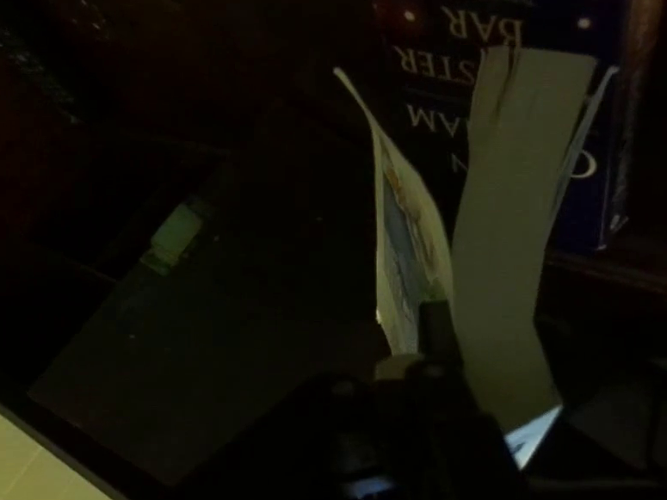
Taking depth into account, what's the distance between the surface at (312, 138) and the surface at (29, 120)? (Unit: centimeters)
32.8 centimeters
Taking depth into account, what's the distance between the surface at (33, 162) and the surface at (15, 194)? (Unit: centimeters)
3.5 centimeters
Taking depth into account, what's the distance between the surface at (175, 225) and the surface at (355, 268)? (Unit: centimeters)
11.0 centimeters
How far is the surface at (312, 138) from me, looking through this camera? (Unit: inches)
16.5 inches
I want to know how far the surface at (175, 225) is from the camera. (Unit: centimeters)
38.1 centimeters
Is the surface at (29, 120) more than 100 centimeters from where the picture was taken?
no
